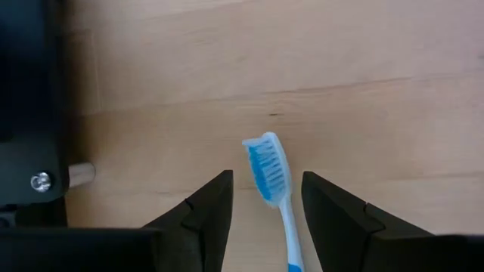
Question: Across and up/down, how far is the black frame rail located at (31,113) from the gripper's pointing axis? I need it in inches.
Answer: It's 4.4 inches left and 1.1 inches up.

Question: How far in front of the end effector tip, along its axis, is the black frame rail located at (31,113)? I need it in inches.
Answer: That'd be 0.6 inches.

